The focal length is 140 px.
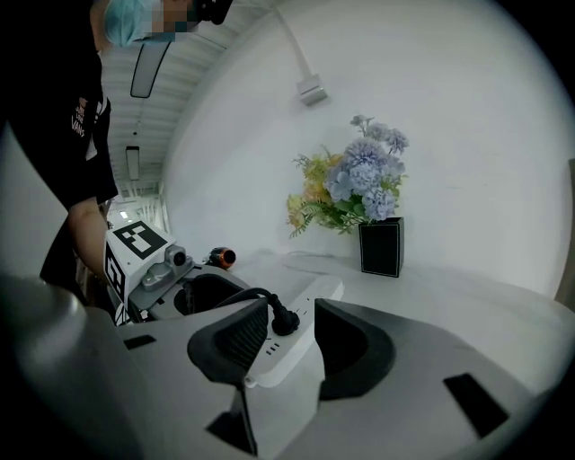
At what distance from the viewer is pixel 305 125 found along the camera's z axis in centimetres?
40.2

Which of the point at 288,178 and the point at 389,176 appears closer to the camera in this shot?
the point at 389,176

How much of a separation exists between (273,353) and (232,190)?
748 mm

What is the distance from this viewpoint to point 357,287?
25.5 cm

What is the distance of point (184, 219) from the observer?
1393 millimetres

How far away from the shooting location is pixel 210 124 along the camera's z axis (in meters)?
0.761

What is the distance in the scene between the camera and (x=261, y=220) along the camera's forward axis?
1.982 ft

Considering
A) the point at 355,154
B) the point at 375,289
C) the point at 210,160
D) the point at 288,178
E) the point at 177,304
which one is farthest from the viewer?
the point at 210,160

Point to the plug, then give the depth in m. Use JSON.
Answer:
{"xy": [285, 322], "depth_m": 0.138}

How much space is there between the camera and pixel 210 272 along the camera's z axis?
18.0cm

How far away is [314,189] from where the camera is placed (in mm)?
260

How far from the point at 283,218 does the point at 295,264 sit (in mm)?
190

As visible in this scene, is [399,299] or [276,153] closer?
[399,299]

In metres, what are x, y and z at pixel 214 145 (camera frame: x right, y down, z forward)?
(-0.507, -0.575, 0.757)

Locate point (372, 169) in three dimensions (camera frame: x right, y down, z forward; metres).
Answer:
(0.105, -0.078, 0.149)

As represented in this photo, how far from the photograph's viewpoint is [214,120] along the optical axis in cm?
72.9

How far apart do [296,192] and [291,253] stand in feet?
0.786

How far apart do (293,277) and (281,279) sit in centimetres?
3.3
